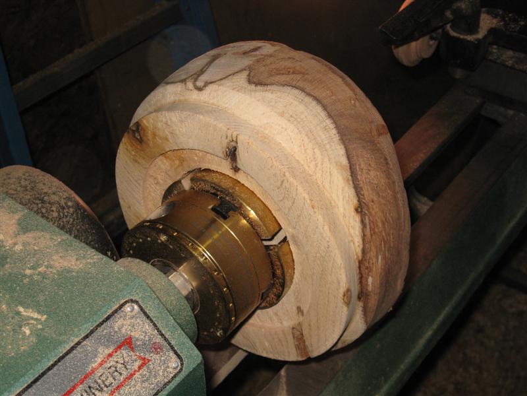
[request] Guess how far the wooden bowl blank at (292, 176) is from the lens. In m, please.
[reply] 0.600 m.
[request] Guess how far the brass chuck at (215, 251) is from the lens. In m, please.
[reply] 0.635 m.
[request] Estimate depth: the point at (325, 273). In m, please.
[reply] 0.623 m.
[request] Is the separation between the point at (251, 116) and the camera under 1 m? Return a boolean.
[reply] True
[request] How far is the point at (9, 267) from me, looking through this camera in m?
[reply] 0.565 m.
[request] Is the point at (293, 191) less than 1 m from the camera? Return a boolean.
[reply] True
